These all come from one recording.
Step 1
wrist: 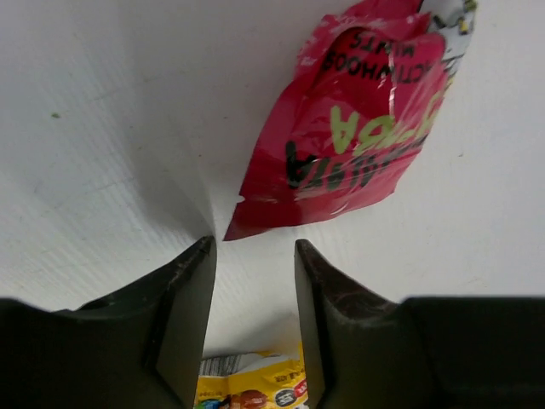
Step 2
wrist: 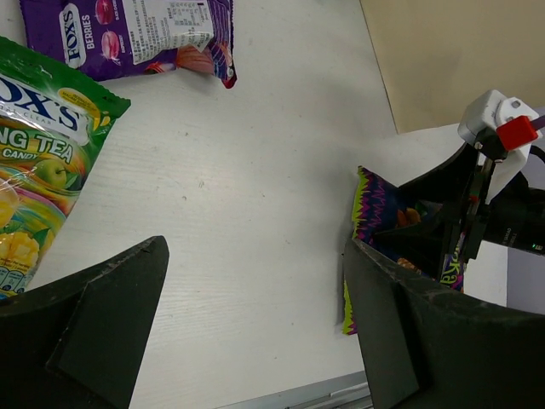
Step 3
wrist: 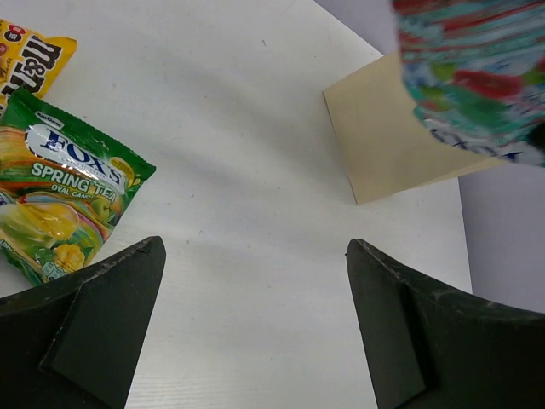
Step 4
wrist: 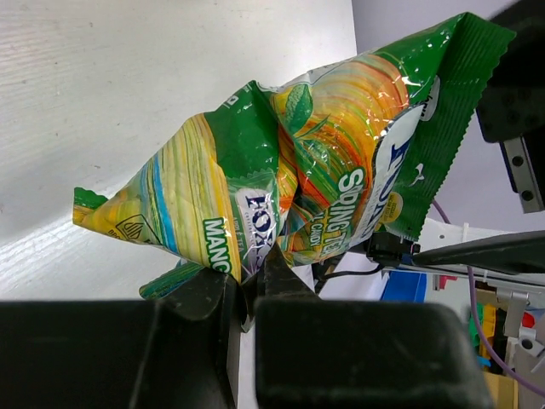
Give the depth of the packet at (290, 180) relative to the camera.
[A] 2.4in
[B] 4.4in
B
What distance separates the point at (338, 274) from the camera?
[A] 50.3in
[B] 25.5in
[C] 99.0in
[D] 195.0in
B
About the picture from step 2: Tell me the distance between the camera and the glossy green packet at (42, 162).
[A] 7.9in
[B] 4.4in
A
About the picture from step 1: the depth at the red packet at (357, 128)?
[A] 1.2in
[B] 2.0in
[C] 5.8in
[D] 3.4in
D
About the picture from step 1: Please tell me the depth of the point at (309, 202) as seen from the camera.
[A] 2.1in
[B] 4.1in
B
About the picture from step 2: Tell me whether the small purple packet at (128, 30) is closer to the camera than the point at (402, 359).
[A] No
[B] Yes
A
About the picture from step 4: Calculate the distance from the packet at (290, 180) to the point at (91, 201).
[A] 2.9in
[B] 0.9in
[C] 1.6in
A
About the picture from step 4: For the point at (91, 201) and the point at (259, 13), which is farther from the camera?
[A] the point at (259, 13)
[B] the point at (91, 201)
A
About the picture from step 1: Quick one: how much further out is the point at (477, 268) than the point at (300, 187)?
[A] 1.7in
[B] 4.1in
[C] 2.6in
B
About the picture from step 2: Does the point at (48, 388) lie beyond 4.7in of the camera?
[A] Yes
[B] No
B
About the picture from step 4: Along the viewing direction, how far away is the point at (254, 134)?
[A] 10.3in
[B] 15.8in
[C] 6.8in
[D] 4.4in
D
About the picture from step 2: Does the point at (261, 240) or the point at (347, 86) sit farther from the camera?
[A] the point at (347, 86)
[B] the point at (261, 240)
A
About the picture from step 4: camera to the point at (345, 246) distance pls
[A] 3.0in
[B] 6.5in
B
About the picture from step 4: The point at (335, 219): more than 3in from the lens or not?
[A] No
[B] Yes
B
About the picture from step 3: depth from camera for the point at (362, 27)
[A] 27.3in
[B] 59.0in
A
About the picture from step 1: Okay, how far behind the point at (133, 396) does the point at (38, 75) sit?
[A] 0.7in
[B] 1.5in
B
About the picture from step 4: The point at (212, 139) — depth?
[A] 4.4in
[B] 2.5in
A
